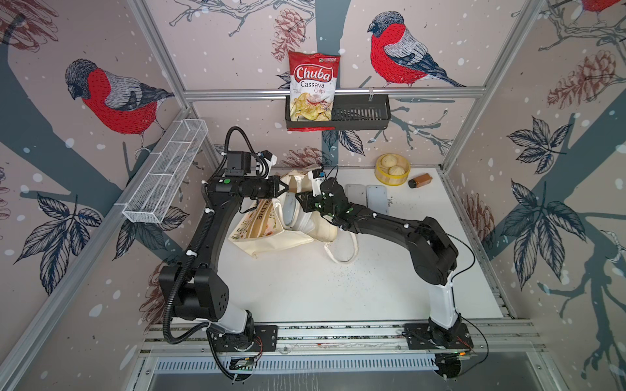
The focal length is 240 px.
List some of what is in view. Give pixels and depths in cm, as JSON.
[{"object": "small brown bottle", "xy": [425, 179], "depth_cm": 114.0}, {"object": "red Chuba cassava chips bag", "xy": [314, 77], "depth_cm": 84.4}, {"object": "white wire mesh tray", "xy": [150, 203], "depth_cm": 70.7}]
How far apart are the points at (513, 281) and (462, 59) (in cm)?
82.3
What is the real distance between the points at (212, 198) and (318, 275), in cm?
52.1
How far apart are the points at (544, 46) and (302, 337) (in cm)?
115.9
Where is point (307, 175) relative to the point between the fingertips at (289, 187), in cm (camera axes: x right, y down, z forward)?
6.1, -4.2, 1.9
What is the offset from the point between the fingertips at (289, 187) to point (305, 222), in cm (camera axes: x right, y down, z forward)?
4.5, 13.6, 11.6
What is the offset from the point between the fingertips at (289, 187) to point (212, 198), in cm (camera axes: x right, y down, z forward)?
-13.9, 2.7, -26.2
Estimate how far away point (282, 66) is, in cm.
89.3
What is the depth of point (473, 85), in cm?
94.2
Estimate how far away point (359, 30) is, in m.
0.82
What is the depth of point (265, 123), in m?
1.08
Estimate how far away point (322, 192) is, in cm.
70.4
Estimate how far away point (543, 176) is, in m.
0.71
